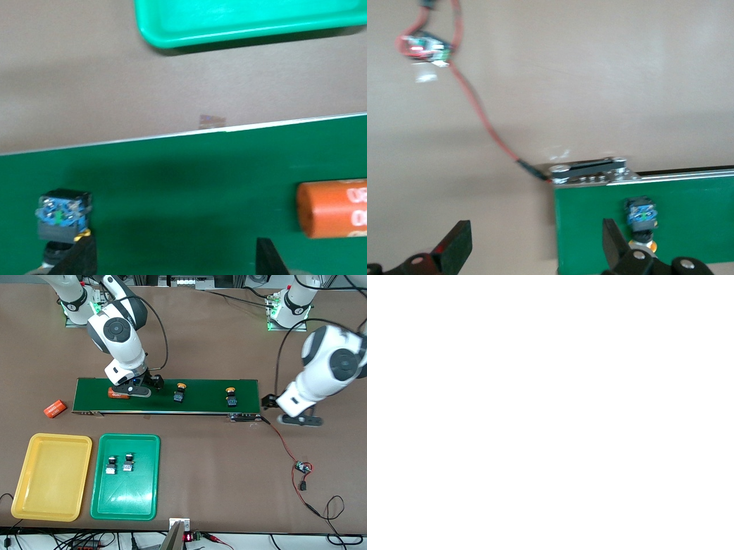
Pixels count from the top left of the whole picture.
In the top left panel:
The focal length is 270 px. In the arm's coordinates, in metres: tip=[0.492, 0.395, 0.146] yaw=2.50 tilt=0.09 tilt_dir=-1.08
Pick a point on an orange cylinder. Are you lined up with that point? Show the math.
Orange cylinder: pixel (358, 207)
Going straight down, the gripper lands at: (191, 203)
Offset right in the image ≈ 0.132 m
Offset up in the image ≈ 0.007 m
Image right, in the arm's axes = (cos(yaw), sin(yaw)) = (cos(2.50), sin(2.50)) = (-0.801, 0.598)
Image up, in the arm's axes = (-sin(yaw), cos(yaw)) = (-0.598, -0.801)
Move = offset right · image right + offset up · image up = 0.132 · (-0.801, 0.598) + 0.007 · (-0.598, -0.801) = (-0.110, 0.073) m
Goal = tip + move = (0.492, 0.395) + (-0.110, 0.073) = (0.382, 0.468) m
Length of the move = √((-0.110)² + 0.073²) = 0.132 m
Lined up (within 0.02 m)? 0.132 ≥ 0.02, so no
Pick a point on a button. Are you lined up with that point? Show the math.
Button: pixel (63, 219)
Going straight down, the gripper lands at: (191, 203)
Offset right in the image ≈ -0.106 m
Offset up in the image ≈ -0.007 m
Image right, in the arm's axes = (cos(yaw), sin(yaw)) = (cos(2.50), sin(2.50)) = (-0.801, 0.598)
Image up, in the arm's axes = (-sin(yaw), cos(yaw)) = (-0.598, -0.801)
Move = offset right · image right + offset up · image up = -0.106 · (-0.801, 0.598) + (-0.007) · (-0.598, -0.801) = (0.089, -0.058) m
Goal = tip + move = (0.492, 0.395) + (0.089, -0.058) = (0.581, 0.337) m
Length of the move = √(0.089² + (-0.058)²) = 0.106 m
Lined up (within 0.02 m)? 0.106 ≥ 0.02, so no
